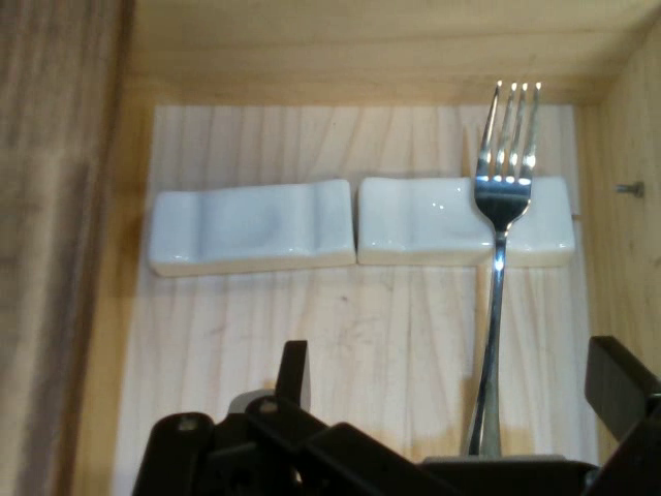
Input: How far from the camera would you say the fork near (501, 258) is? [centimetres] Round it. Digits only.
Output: 31
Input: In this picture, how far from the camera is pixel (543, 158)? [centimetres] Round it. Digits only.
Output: 34
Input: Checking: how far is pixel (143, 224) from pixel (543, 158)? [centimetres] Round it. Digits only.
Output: 22
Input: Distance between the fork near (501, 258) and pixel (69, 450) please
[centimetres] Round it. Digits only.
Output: 21
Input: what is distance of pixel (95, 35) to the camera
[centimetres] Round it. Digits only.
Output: 25
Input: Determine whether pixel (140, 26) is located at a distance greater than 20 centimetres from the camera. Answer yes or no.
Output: yes
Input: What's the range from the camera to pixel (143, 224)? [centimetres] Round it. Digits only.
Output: 34
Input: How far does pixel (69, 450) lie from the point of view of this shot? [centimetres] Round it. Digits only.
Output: 21
